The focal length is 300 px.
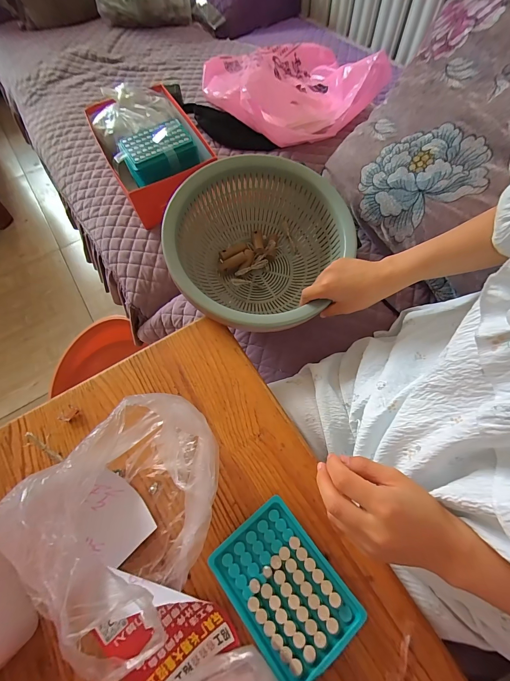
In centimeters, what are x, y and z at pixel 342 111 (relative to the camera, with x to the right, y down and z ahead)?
(21.5, -56.2, 73.7)

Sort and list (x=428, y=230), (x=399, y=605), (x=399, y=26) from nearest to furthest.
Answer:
(x=399, y=605)
(x=428, y=230)
(x=399, y=26)

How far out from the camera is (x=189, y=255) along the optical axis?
48.9 cm

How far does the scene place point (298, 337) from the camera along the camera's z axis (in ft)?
1.736

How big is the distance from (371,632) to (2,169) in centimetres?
209.1

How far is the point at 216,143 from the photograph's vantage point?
0.748 metres

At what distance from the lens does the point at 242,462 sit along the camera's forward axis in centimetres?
36.2

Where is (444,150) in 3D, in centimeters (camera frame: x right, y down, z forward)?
(29.9, -30.0, 47.4)

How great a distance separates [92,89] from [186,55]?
31.7cm

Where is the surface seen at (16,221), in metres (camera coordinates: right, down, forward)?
(-1.058, -0.531, 1.332)

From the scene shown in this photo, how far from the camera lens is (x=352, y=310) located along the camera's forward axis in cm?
41.3

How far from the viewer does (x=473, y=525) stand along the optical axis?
9.94 inches

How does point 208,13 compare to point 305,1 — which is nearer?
point 208,13

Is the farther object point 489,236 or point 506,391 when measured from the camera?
point 489,236

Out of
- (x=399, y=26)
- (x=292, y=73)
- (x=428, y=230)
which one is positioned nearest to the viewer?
(x=428, y=230)

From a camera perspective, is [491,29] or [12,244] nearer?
[491,29]

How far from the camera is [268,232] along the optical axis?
0.568 metres

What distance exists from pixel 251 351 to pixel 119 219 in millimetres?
436

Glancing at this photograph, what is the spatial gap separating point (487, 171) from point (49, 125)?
3.502ft

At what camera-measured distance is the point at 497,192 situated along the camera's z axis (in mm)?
419

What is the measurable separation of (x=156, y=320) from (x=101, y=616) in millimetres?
485

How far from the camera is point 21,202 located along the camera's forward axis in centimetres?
137.4

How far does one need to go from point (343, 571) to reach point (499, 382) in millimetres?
243
